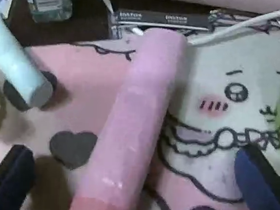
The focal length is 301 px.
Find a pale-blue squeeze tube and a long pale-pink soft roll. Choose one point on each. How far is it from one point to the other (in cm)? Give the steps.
Pale-blue squeeze tube: pixel (11, 61), depth ~ 14.3 cm
Long pale-pink soft roll: pixel (131, 132), depth ~ 11.9 cm
Gap in the image plane ~ 6.8 cm
Depth gap = 14.3 - 11.9 = 2.4 cm
Distance = sqrt(gap in the image plane**2 + depth gap**2) = sqrt(6.8**2 + 2.4**2) = 7.2 cm
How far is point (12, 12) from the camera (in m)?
0.18
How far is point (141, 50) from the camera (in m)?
0.15
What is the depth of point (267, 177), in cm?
8.7
